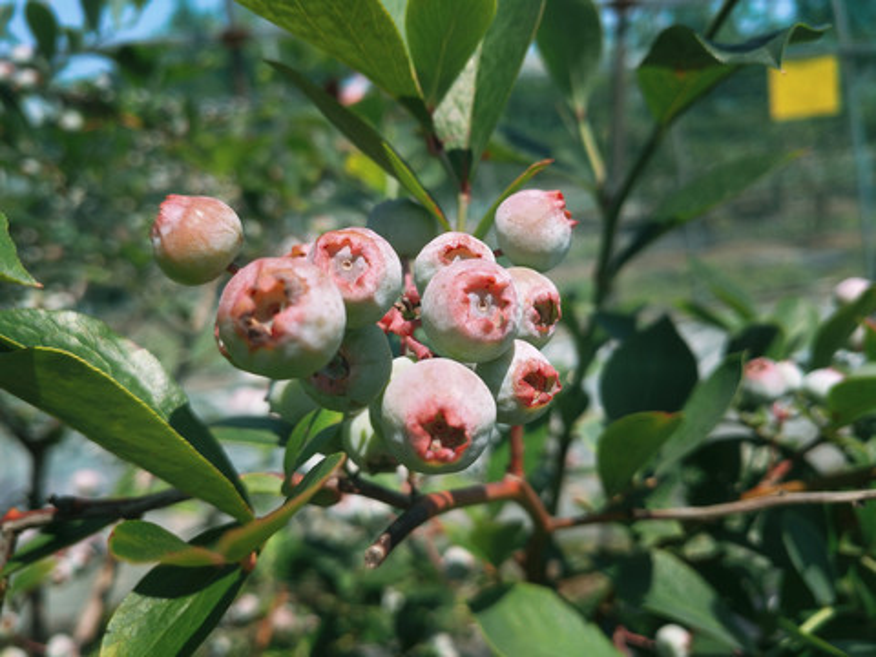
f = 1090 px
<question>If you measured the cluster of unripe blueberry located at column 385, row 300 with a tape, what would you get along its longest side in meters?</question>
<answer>0.05 m</answer>
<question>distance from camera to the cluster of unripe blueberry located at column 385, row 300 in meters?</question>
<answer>0.12 m</answer>
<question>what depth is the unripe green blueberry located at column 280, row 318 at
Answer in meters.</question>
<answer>0.11 m</answer>
